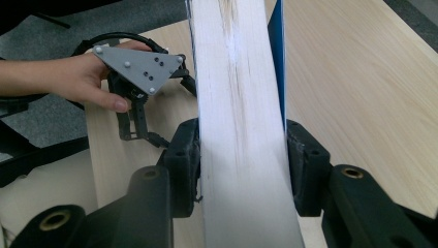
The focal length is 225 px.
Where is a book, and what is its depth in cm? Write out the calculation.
Position in the image: (240, 134)
Opposite edges: (199, 127), (280, 121)
Size in pixels = sqrt((280 - 199)^2 + (127 - 121)^2) = 81 px
Actual size ≈ 3.3 cm
Depth = focal length * actual size / size in pixels = 225 * 3.3 / 81 = 9.2 cm
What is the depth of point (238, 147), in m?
0.088
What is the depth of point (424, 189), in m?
0.299
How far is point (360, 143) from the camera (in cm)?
32.9
